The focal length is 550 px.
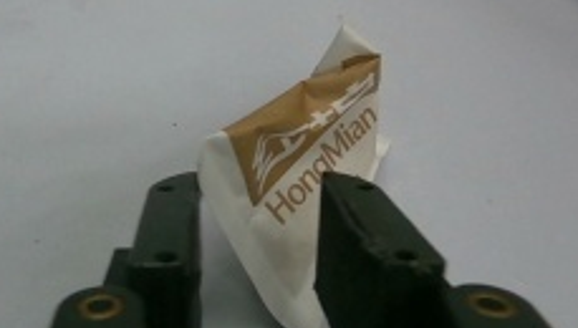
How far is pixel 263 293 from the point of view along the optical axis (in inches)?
3.84

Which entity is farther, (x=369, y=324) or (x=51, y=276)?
(x=51, y=276)

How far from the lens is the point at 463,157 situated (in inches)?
6.22

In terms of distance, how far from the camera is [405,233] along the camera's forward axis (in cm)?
7.9

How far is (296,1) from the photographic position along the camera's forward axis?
18.4cm

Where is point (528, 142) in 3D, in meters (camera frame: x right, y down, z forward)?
(0.068, -0.006, 0.168)

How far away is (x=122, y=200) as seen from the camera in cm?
12.4

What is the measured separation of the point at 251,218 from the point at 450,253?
2.51 inches

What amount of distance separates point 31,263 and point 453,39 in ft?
0.485

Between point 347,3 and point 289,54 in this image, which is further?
point 347,3

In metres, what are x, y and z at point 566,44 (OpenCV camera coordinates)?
(0.094, -0.041, 0.203)

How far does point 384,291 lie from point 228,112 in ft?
0.285

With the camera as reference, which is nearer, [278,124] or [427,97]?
[278,124]

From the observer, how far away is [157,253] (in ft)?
0.233

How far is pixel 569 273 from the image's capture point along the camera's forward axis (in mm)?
143

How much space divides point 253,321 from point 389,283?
0.045m

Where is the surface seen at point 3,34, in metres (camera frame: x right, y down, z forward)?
(-0.080, -0.037, 0.145)

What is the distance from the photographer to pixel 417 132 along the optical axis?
6.28 inches

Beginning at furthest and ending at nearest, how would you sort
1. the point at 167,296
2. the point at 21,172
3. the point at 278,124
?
the point at 21,172 > the point at 278,124 > the point at 167,296

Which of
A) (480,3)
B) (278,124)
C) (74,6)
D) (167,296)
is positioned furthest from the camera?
(480,3)

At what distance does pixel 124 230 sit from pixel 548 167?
0.118 metres

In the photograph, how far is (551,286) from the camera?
0.457 ft
